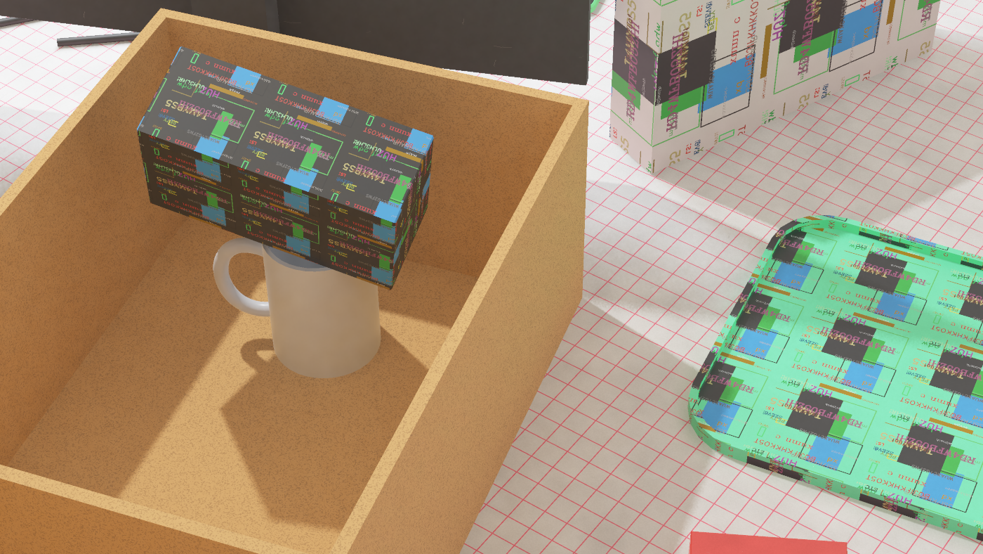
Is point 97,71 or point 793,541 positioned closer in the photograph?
point 793,541

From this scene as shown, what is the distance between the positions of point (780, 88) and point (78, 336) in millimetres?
551

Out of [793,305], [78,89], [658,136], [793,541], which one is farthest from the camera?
[78,89]

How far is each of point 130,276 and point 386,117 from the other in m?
0.212

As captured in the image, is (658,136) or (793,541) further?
(658,136)

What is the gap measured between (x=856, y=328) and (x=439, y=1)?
366 millimetres

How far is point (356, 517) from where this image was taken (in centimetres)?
97.0

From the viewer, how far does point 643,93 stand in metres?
1.393

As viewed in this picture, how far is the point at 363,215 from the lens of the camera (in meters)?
1.133

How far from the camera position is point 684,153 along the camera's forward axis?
1438 millimetres

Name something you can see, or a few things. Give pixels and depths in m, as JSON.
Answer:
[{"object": "mug", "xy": [308, 311], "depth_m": 1.234}]

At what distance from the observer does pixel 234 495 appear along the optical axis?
1.201m

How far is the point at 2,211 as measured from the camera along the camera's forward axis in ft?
3.752

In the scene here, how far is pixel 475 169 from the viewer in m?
1.279

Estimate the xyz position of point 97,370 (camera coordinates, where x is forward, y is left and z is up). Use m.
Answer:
(1.281, 0.260, -0.061)

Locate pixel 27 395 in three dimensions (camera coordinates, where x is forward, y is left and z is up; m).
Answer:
(1.224, 0.293, -0.075)

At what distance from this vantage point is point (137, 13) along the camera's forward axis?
1424 millimetres

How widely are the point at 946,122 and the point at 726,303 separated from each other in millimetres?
270
